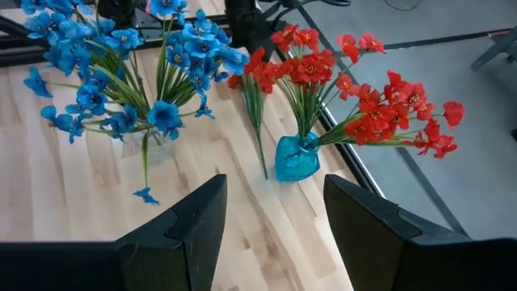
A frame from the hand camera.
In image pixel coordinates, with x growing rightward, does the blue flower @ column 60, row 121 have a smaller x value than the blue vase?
Yes.
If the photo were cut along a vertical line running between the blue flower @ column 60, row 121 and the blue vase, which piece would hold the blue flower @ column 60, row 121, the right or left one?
Left.
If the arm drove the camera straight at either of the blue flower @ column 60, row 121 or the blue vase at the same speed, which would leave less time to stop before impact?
The blue flower.
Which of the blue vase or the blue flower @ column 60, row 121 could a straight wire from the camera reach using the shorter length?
The blue flower.
